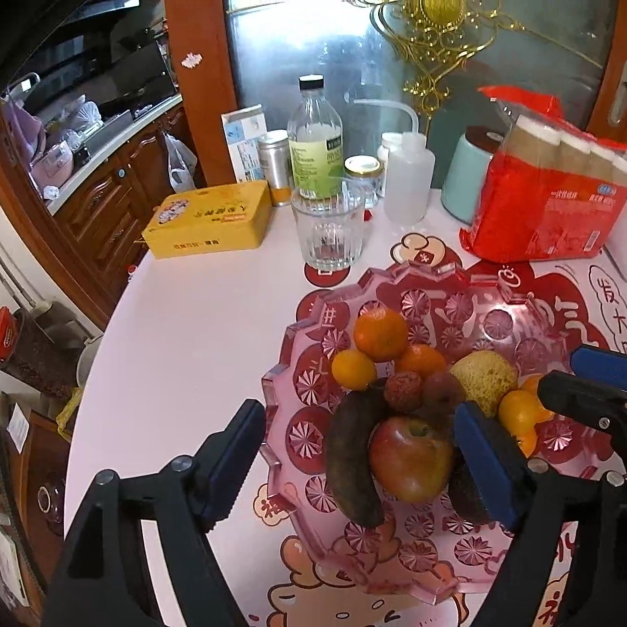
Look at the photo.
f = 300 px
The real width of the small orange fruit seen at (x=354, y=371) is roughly 35 mm.
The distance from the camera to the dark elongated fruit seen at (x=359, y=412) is 215 mm.
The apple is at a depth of 180 mm.
